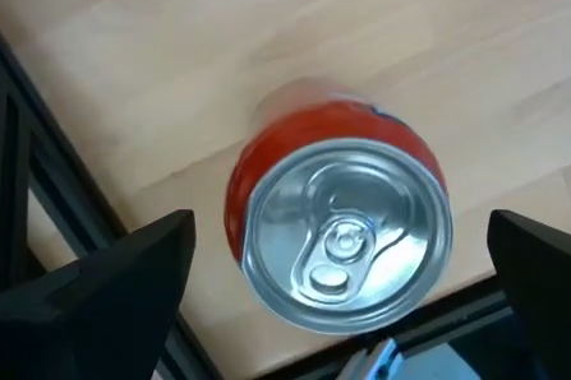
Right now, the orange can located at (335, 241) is 0.6 centimeters from the gripper tips.
